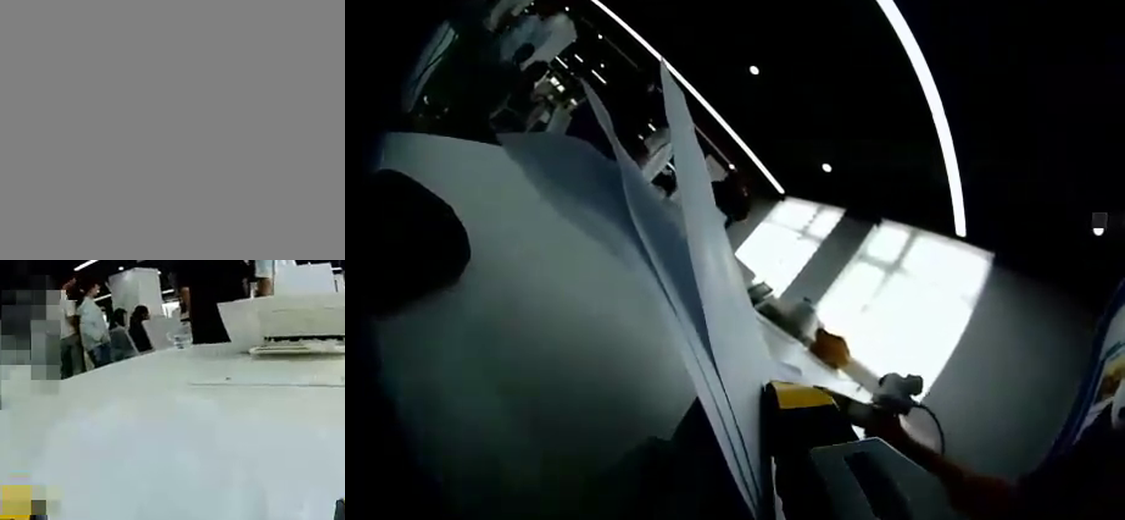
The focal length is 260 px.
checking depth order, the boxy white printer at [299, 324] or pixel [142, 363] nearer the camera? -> The boxy white printer at [299, 324] is the nearer one.
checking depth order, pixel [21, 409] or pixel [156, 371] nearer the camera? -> Pixel [21, 409] is the nearer one.
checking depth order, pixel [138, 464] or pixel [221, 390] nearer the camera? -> Pixel [138, 464] is the nearer one.
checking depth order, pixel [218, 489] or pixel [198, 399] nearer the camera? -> Pixel [218, 489] is the nearer one.
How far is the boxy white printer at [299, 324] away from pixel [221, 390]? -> My estimate is 14.3 in.
